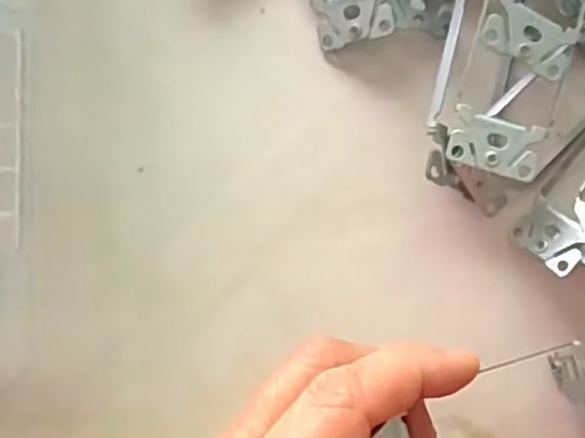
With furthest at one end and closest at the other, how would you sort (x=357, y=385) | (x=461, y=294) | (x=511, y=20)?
1. (x=461, y=294)
2. (x=511, y=20)
3. (x=357, y=385)

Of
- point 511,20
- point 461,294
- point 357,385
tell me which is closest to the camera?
point 357,385

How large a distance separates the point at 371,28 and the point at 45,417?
18.5 cm

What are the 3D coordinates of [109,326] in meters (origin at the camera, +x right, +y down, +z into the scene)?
(-0.065, 0.040, 0.275)

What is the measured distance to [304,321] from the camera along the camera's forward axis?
26.7cm

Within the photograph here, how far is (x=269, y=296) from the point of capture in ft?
0.885

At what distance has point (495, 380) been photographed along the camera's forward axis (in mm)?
255

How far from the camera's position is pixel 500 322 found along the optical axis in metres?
0.257

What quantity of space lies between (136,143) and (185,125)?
1.9 centimetres

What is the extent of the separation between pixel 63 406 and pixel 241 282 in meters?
0.077

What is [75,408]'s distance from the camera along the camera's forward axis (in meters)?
0.273

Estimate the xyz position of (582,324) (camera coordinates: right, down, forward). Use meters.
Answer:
(0.112, 0.041, 0.250)

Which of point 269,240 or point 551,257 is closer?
point 551,257

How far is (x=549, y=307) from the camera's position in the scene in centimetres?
25.3

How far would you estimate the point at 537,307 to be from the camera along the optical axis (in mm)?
255

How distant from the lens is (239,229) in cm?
27.5

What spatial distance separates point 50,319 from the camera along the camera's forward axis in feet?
0.904

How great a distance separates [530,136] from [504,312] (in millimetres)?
70

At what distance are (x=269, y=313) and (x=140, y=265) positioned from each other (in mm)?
51

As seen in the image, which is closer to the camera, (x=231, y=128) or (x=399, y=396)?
(x=399, y=396)

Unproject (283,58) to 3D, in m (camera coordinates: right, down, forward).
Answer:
(-0.002, -0.063, 0.279)

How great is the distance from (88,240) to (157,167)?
1.44 inches
